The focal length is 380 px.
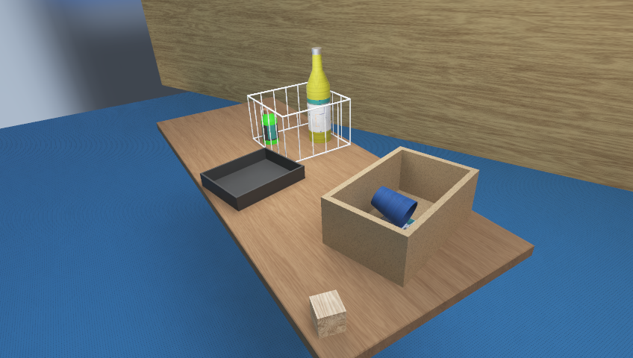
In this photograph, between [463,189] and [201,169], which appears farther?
[201,169]

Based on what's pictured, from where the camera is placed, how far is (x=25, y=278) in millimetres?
2025

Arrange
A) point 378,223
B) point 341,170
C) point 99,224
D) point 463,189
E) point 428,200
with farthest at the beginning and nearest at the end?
point 99,224
point 341,170
point 428,200
point 463,189
point 378,223

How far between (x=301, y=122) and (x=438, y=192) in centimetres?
67.7

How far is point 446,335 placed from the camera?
161.8 cm

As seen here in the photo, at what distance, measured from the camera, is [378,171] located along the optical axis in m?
0.881

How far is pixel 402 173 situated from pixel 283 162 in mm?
354

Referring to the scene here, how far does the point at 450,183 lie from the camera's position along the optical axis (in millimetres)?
878

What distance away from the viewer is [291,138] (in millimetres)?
1314

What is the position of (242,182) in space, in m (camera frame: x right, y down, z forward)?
(-0.206, 0.009, 1.059)

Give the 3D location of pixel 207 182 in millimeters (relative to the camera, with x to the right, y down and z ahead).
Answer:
(-293, 9, 1018)

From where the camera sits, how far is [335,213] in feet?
2.466

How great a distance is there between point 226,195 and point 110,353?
1.160 metres

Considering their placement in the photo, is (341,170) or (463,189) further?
(341,170)

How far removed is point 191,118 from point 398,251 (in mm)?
1139

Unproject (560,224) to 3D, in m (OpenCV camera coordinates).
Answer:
(1.437, 0.271, 2.229)

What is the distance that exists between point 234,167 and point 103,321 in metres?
1.215

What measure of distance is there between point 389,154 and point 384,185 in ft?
0.248

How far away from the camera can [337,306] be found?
611mm

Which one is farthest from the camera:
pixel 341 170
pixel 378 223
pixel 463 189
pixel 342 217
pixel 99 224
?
pixel 99 224

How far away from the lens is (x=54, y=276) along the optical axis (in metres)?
2.030

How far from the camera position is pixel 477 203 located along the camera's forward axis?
2.448 metres
